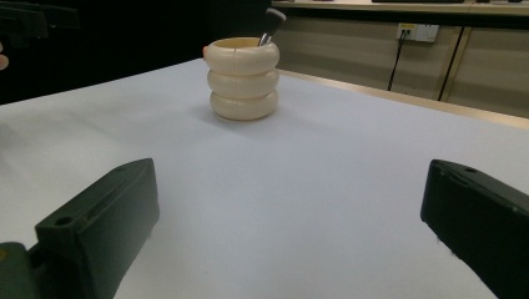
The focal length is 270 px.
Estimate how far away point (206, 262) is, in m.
0.193
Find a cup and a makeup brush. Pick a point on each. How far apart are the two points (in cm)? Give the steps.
Cup: at (243, 75), depth: about 35.0 cm
Makeup brush: at (275, 16), depth: about 35.4 cm
Offset across the image: about 8.8 cm
Depth offset = 35.4 - 35.0 = 0.4 cm
Straight-line distance = sqrt(offset across the image^2 + depth offset^2) = sqrt(8.8^2 + 0.4^2) = 8.8 cm
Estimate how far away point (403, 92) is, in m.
1.443
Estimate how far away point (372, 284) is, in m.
0.175
